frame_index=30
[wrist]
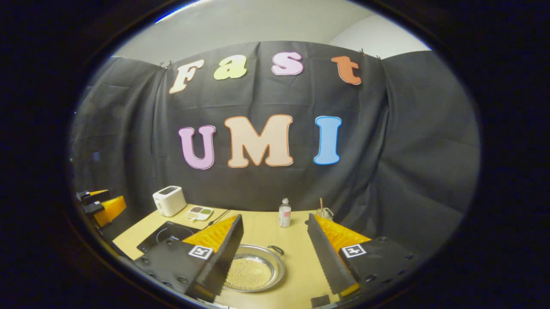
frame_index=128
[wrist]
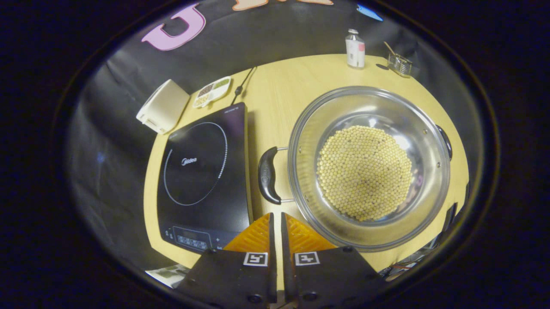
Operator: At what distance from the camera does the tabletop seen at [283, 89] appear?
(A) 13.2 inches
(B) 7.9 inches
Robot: (A) 13.2 inches
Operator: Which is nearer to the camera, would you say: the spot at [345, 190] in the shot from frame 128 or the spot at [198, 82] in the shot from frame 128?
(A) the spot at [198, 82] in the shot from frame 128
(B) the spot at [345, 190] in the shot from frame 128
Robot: (B) the spot at [345, 190] in the shot from frame 128
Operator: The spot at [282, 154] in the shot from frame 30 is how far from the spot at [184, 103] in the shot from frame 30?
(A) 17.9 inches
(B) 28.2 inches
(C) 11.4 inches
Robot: (B) 28.2 inches
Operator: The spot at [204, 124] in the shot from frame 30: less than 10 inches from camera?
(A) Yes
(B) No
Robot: (B) No
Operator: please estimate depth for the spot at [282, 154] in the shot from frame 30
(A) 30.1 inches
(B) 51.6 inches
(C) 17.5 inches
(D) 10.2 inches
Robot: (A) 30.1 inches
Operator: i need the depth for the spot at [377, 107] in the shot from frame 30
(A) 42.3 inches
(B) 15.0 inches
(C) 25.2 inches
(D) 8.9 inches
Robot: (C) 25.2 inches
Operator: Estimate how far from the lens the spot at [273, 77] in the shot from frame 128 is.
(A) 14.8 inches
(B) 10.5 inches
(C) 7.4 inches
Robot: (A) 14.8 inches
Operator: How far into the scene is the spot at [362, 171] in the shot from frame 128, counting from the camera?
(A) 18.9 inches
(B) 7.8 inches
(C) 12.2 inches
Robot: (B) 7.8 inches
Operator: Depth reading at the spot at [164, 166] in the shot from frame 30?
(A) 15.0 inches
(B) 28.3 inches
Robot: (B) 28.3 inches
